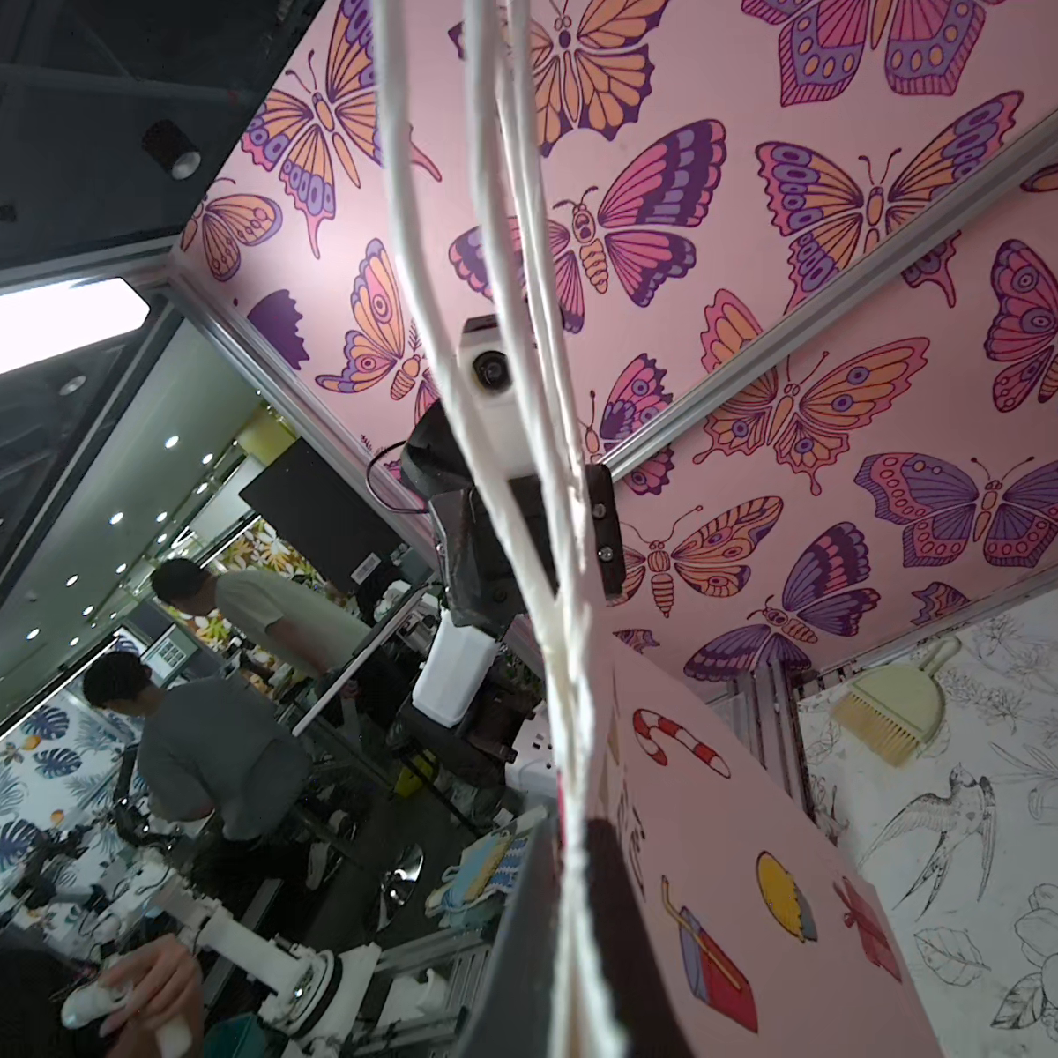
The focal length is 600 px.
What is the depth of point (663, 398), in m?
0.721
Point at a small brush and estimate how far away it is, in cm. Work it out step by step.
Location: (887, 711)
Edge pixels: (864, 743), (951, 637)
Size in the image = sqrt((951 - 864)^2 + (743 - 637)^2) = 137 px
Actual size: about 15.6 cm
Depth = focal length * actual size / size in the image = 600 * 15.6 / 137 = 68.3 cm
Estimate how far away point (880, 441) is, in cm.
69.4
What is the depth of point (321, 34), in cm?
60.9
